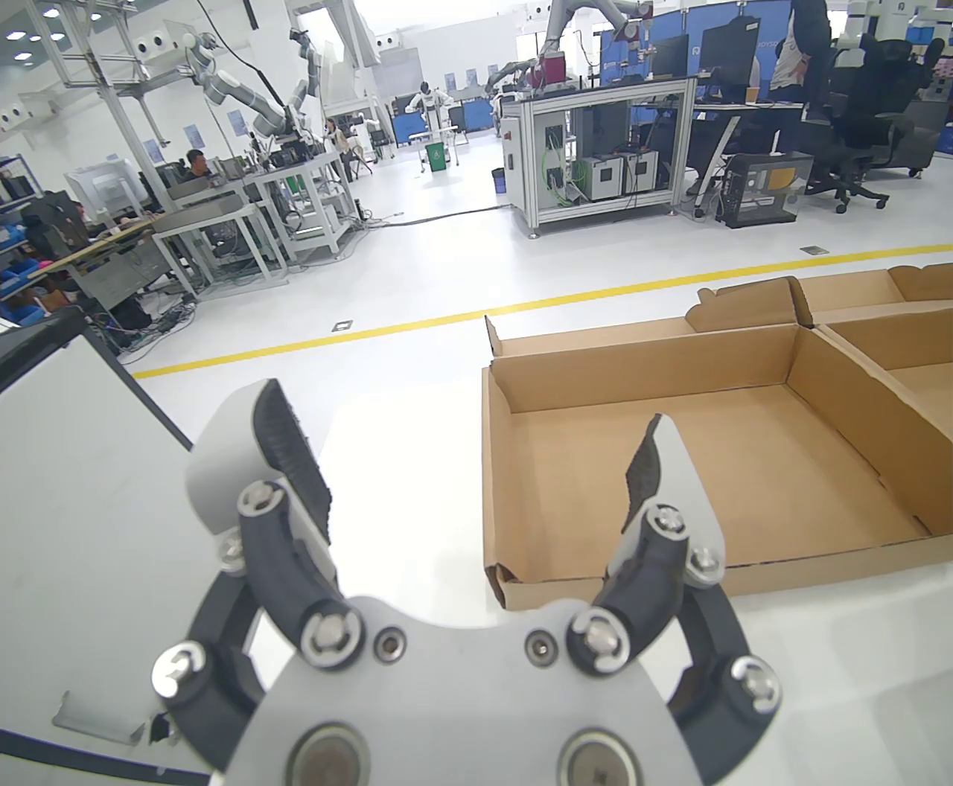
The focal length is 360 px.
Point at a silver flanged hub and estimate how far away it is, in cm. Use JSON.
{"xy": [180, 662], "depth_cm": 6.1}
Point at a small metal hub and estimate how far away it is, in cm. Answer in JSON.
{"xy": [759, 680], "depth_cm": 5.7}
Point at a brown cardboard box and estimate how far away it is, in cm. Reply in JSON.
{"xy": [825, 475], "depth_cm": 27.2}
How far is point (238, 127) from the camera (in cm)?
371.6
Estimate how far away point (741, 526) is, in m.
0.259
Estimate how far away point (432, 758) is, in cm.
4.6
